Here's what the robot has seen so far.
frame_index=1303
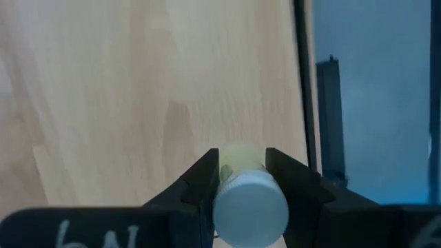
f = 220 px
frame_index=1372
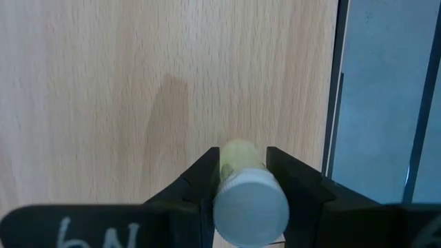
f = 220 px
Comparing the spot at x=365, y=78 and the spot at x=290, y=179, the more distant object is the spot at x=365, y=78.
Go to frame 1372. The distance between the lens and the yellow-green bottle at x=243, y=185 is 3 inches.
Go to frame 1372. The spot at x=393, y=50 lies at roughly 43 inches from the camera.
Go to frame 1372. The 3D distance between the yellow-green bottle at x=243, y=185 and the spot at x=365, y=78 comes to 51 inches.
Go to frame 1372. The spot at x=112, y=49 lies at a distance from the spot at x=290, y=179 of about 4 inches.
